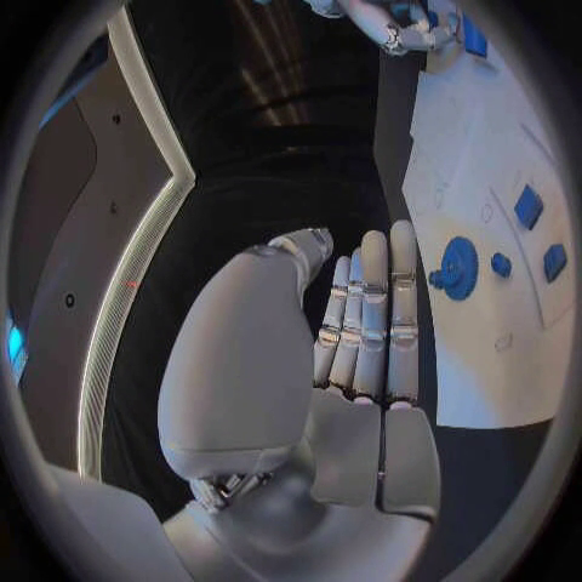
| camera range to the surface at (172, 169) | 1076 millimetres. |
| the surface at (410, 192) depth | 261 millimetres. |
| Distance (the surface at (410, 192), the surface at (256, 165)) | 1160 millimetres. |
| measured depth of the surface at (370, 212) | 759 millimetres. |
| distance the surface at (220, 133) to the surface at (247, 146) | 236 millimetres. |
